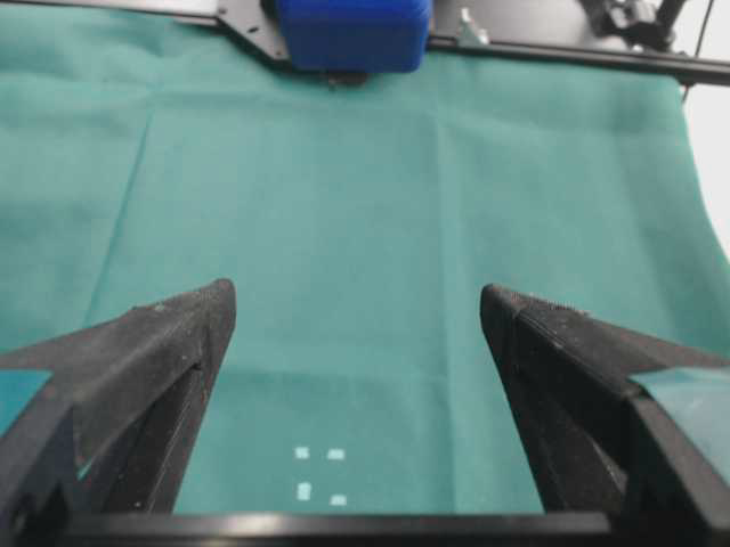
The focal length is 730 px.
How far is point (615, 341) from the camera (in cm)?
11.7
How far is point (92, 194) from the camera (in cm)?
53.5
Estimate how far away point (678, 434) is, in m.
0.090
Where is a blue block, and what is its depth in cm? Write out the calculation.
Position in the image: (333, 34)
Endpoints: (284, 36), (427, 36)
Size in pixels = 427 − 284 = 143 px
Real size ≈ 11.4 cm
Depth = focal length × real size ÷ size in pixels = 730 × 11.4 ÷ 143 = 58.2 cm
